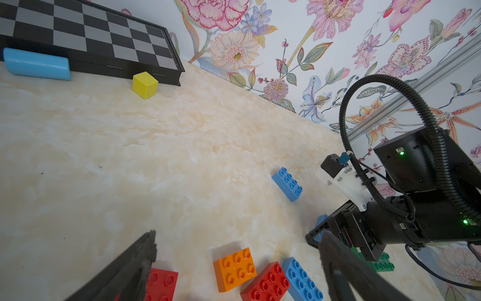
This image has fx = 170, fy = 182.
Sweeping upward from the bottom border of the picture, would the orange brick seen at (234, 268) be reached after the blue brick seen at (283, 179)?
no
With focus locked on the blue brick seen at (283, 179), does the orange brick seen at (234, 268) sit behind the focus or in front of the focus?
in front of the focus
Does `assert z(the blue brick seen at (283, 179)) <= z(the orange brick seen at (234, 268))` pass, with z the distance along the camera's optical axis?
no
